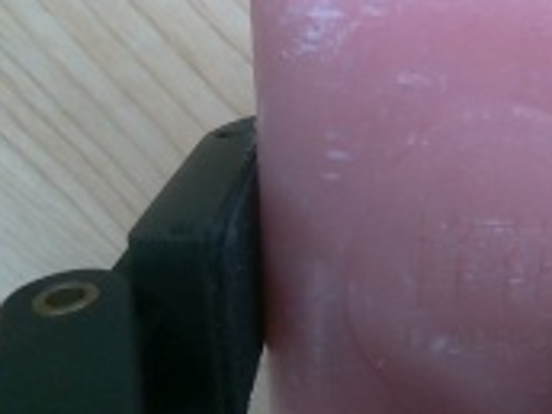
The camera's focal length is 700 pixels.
Operator: I'd like the distance from the camera to the pink soap bar at (495,194). I need it in cm.
Robot: about 6.9cm
Operator: Based on this photo, what's the distance between the pink soap bar at (495,194) and the surface at (492,152)? I need it in cm.
Robot: about 0.4cm
Operator: Depth reading at the surface at (239,33)? I need it in cm.
Robot: about 14.3cm
Operator: Please report the distance between the lens and the surface at (277,223). I need it in cm.
Robot: about 7.8cm
Operator: How far are the surface at (473,184) and the surface at (181,361) from each other? I need it in cm.
Robot: about 3.4cm
Operator: In this photo, does the surface at (438,261) lie less than 10cm from the point the shot was taken from? Answer yes or no.
Robot: yes
Operator: Work out how far the surface at (492,152) is from the camera's viewpoint. I need it in cm.
Robot: about 6.7cm
Operator: Does the surface at (235,338) fall at a range of less than 3.7cm from the camera? Answer yes or no.
Robot: no
